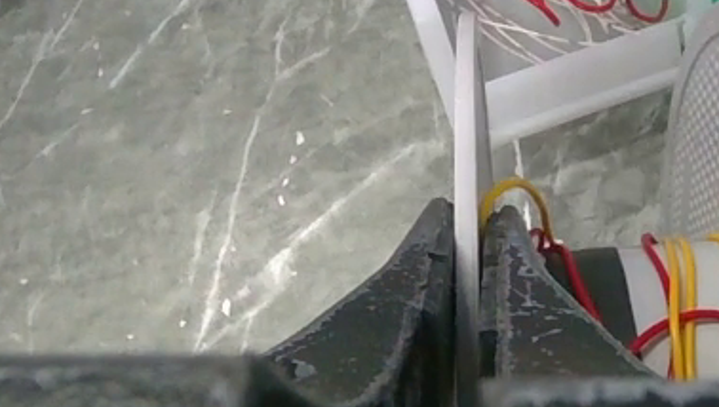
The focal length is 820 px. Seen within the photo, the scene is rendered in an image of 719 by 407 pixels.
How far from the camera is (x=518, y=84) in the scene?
335 millimetres

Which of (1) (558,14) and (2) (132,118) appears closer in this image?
(1) (558,14)

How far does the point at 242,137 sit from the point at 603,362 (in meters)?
0.339

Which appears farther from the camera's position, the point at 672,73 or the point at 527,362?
the point at 672,73

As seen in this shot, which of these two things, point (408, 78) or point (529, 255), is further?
point (408, 78)

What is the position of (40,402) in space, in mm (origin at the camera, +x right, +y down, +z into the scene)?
(-13, 8, 37)

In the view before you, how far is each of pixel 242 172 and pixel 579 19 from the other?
17.4cm

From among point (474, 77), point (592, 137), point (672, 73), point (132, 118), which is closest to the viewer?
point (474, 77)

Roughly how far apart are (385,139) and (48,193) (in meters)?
0.160

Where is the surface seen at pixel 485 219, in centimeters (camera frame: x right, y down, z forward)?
(2.1, 0.3, 13.1)

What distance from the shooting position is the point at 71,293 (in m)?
0.400

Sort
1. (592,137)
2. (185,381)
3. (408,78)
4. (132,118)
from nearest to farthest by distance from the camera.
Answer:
1. (185,381)
2. (592,137)
3. (408,78)
4. (132,118)

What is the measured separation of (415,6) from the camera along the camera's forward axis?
0.318 m

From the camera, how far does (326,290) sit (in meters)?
0.374

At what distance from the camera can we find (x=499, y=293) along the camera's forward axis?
100mm

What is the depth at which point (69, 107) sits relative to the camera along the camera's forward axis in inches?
16.98

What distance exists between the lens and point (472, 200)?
128 mm

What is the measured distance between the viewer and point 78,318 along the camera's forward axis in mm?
396

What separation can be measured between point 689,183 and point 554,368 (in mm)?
155

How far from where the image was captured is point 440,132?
383 millimetres

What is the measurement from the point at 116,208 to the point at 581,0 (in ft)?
0.779

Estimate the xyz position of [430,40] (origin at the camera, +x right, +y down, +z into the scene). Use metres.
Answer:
(0.029, -0.064, 0.320)

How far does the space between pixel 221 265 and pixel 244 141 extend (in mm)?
59
